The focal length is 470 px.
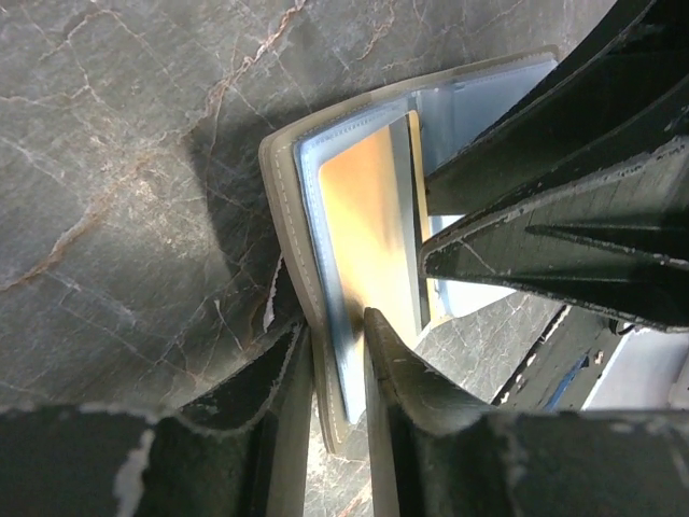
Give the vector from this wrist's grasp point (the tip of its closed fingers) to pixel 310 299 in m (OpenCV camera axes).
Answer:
(-0.007, -0.007, -0.017)

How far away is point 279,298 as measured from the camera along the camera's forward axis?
0.146 m

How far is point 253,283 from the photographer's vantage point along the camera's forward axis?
13.9cm

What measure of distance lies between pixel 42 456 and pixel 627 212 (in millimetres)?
138

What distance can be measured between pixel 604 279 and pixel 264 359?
106mm

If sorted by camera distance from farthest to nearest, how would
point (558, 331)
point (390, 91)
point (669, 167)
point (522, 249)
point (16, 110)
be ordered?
point (558, 331), point (390, 91), point (522, 249), point (669, 167), point (16, 110)

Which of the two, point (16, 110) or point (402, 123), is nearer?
point (16, 110)

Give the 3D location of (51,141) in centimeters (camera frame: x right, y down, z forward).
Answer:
(-6.1, -2.4, 9.6)

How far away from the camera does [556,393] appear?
33.7 centimetres

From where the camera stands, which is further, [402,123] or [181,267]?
[402,123]

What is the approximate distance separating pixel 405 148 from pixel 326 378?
0.080 metres

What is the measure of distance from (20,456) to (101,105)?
0.296ft

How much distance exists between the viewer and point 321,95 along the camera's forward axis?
0.141m

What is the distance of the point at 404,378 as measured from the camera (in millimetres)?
88

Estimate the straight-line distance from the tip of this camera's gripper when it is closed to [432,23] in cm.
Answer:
11.1

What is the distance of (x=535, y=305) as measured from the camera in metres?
0.282

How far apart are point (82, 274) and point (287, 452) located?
0.062 metres

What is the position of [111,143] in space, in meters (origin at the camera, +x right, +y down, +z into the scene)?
(-0.053, -0.026, 0.104)

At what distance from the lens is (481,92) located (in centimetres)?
18.5

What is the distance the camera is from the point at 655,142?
0.344 ft

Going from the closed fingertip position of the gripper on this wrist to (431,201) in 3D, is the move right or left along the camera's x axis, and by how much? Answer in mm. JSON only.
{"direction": "right", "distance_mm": 34}

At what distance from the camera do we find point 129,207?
4.33 inches

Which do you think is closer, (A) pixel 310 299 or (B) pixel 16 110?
(B) pixel 16 110

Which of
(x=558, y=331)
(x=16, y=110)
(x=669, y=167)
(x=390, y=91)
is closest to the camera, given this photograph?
(x=16, y=110)

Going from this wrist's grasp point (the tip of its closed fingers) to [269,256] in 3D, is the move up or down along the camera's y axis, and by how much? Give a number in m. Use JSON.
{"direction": "up", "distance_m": 0.020}

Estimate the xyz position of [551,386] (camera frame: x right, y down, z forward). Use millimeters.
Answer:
(147, 91, 329)

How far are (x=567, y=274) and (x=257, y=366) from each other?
100 mm
